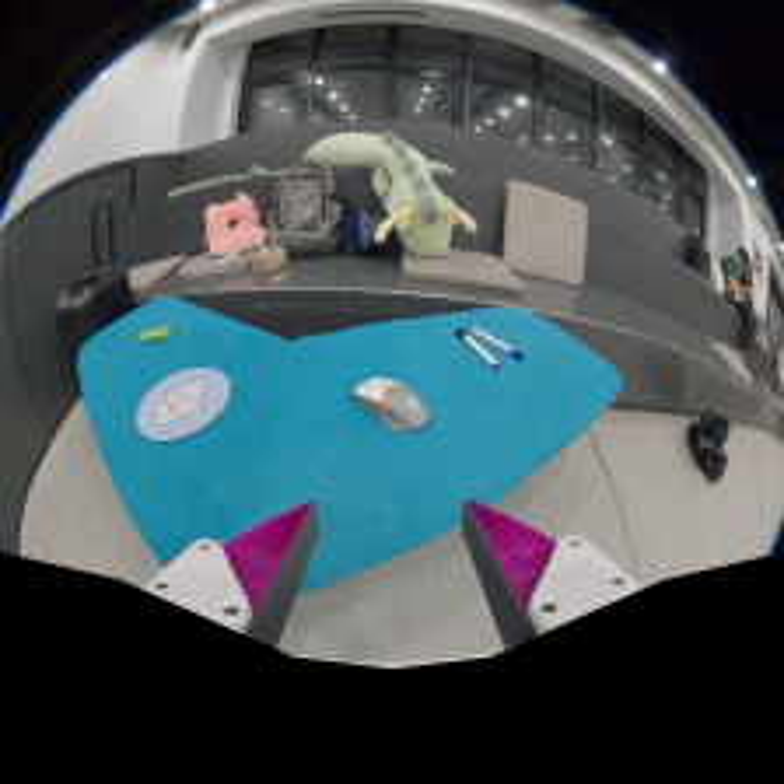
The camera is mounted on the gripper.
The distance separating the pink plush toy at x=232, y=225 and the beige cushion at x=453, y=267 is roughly 1.06m.
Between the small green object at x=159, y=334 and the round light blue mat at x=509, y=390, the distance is 0.84m.
